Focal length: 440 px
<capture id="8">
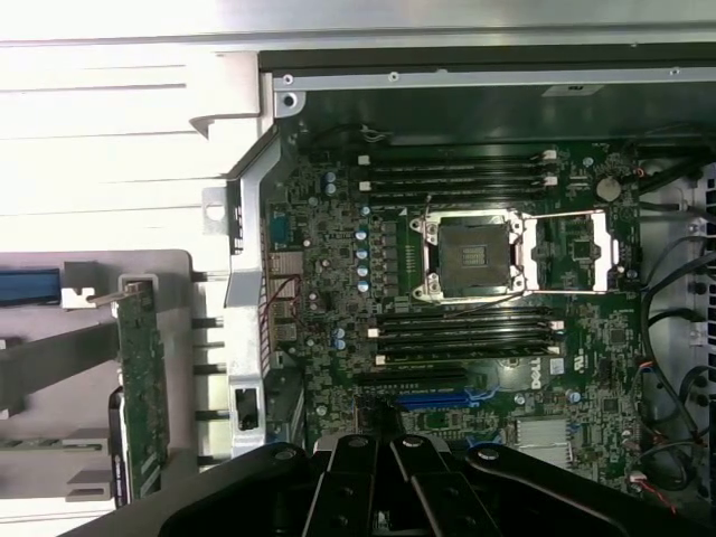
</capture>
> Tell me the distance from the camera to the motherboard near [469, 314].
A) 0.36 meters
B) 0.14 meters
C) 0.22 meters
A) 0.36 meters
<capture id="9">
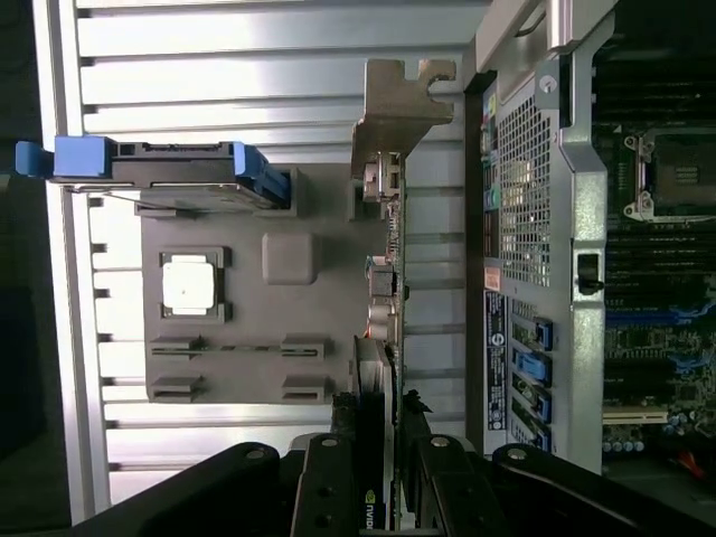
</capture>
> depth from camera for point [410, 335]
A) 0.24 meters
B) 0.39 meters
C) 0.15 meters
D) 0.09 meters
B) 0.39 meters
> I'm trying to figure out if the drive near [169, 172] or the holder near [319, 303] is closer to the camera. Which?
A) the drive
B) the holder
A) the drive
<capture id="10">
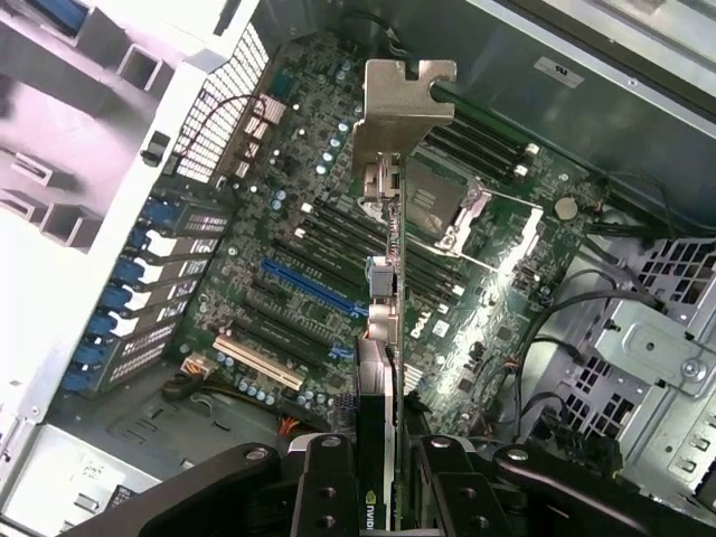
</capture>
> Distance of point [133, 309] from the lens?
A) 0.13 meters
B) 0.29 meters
B) 0.29 meters
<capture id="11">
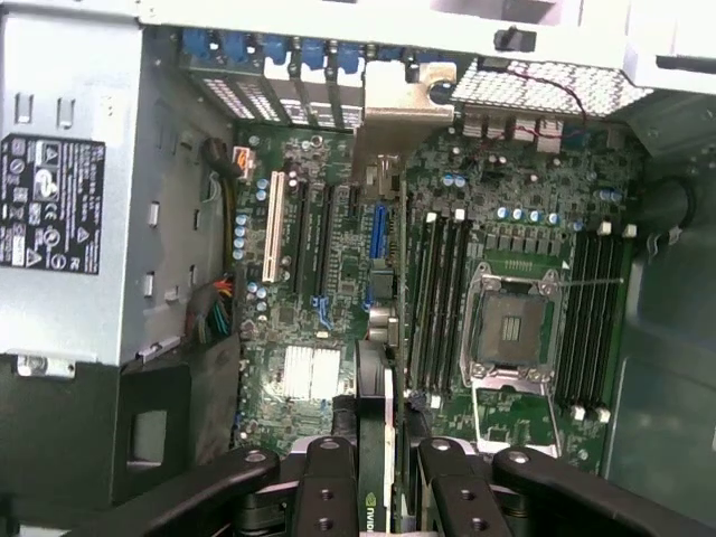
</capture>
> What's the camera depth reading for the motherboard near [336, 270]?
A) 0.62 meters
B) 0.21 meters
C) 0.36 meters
C) 0.36 meters
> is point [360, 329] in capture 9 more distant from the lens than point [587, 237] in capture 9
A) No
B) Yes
B) Yes
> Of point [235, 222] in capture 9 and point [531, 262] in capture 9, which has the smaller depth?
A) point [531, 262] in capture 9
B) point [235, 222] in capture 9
A) point [531, 262] in capture 9
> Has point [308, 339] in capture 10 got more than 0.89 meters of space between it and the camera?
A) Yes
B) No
B) No
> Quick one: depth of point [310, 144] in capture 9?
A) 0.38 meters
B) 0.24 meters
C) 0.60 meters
A) 0.38 meters
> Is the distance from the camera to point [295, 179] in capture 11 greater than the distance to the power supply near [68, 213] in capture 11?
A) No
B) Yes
B) Yes
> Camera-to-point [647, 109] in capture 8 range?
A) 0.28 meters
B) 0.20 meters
A) 0.28 meters
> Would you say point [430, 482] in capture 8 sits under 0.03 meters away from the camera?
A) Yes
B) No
B) No
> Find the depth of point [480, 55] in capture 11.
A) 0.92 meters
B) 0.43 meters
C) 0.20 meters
C) 0.20 meters
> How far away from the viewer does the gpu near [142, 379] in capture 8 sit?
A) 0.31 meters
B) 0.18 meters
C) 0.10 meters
A) 0.31 meters
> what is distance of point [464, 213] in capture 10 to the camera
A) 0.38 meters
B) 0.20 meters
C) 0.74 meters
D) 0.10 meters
A) 0.38 meters
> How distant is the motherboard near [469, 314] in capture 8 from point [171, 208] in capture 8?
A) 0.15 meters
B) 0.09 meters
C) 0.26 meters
C) 0.26 meters
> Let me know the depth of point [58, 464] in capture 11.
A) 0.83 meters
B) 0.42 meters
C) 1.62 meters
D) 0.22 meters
D) 0.22 meters
